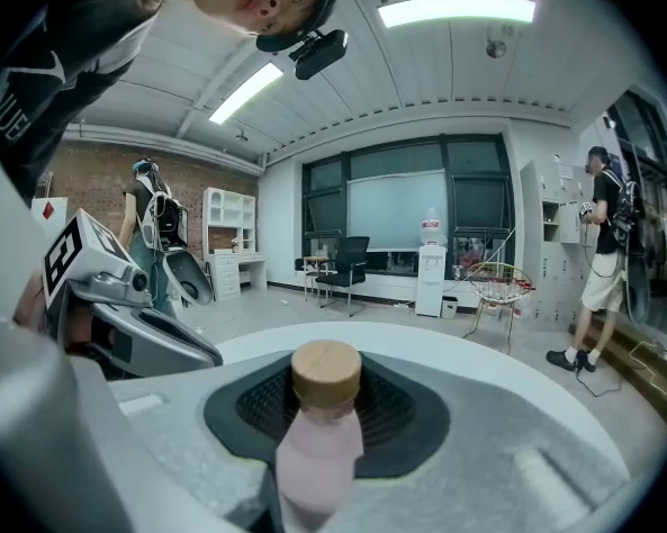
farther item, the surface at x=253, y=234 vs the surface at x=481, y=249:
The surface at x=253, y=234.
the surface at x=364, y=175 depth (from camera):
270 centimetres.
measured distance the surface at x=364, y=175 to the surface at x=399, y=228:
110 centimetres.
